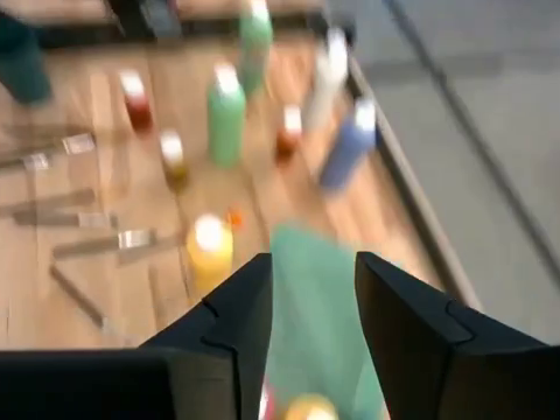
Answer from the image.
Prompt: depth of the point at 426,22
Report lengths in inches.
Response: Approximately 93.9 in.

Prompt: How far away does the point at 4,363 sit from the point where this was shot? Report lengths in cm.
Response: Approximately 3.4 cm.

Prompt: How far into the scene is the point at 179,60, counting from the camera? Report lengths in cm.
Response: Approximately 69.2 cm.

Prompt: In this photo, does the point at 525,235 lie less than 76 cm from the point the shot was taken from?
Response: No.

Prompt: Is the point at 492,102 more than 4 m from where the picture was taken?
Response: No.

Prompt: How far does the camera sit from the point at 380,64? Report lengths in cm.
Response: Approximately 212.8 cm.

